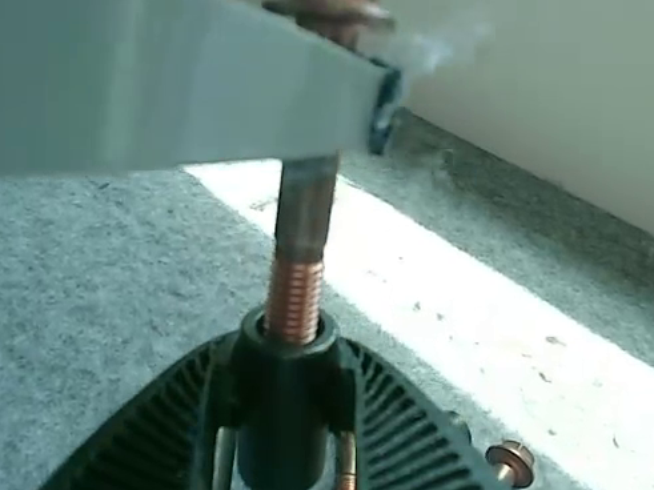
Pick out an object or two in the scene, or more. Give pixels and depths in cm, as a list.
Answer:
- black sleeve (281, 428): 11.4 cm

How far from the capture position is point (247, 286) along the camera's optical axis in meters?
0.315

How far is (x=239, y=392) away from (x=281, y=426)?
0.010m

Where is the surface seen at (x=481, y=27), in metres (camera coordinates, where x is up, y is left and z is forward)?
(0.173, -0.123, 0.478)

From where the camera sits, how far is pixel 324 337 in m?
0.113

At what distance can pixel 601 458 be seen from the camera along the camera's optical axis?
270mm

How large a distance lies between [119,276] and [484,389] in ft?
0.617

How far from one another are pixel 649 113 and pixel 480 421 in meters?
0.273

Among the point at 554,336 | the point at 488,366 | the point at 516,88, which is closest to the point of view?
the point at 488,366

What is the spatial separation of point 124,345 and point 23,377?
42 mm

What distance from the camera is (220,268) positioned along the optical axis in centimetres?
32.3

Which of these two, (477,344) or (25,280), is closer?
(25,280)

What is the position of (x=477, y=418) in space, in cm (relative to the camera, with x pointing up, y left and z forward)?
(-7.9, -6.8, 27.5)

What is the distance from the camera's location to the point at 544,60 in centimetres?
45.4

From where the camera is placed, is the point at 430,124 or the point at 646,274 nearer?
the point at 646,274

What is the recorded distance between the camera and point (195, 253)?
1.081 ft

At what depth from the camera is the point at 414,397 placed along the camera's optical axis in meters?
0.104

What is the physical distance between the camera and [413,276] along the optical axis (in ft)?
1.148
